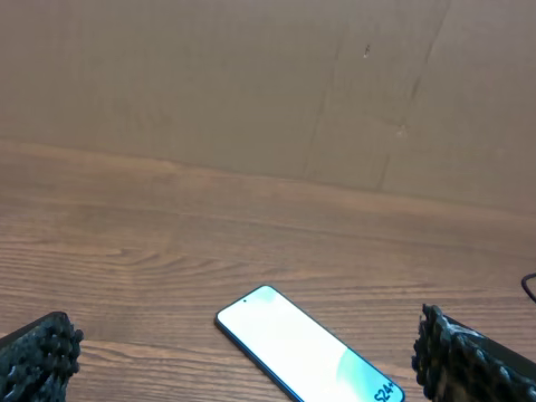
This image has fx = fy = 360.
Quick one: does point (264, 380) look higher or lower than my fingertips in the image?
Lower.
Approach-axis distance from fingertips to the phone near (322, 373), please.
13.2 cm.
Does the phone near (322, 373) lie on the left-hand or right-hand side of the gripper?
Right.
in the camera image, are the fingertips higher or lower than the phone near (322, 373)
Higher.
